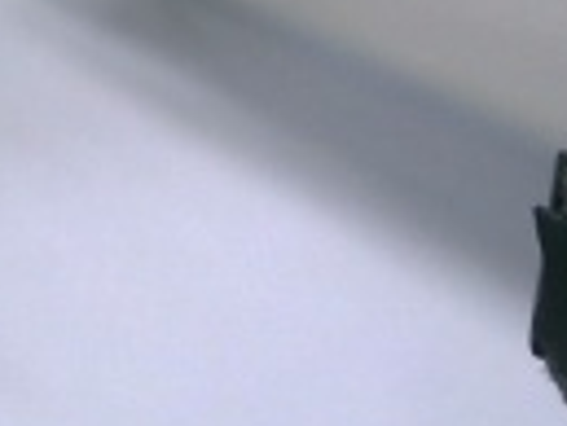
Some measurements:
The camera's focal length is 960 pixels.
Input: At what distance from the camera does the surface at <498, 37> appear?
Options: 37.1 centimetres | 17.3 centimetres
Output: 37.1 centimetres
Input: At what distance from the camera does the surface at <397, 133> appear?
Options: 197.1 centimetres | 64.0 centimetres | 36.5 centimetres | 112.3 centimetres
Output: 36.5 centimetres
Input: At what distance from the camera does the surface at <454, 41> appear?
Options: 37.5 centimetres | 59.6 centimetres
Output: 37.5 centimetres
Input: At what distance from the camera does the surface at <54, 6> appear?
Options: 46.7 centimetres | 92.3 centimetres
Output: 46.7 centimetres
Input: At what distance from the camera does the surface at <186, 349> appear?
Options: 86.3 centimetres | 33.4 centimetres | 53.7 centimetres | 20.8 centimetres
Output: 33.4 centimetres
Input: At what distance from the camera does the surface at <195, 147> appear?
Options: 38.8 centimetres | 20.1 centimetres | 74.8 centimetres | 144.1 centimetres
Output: 38.8 centimetres
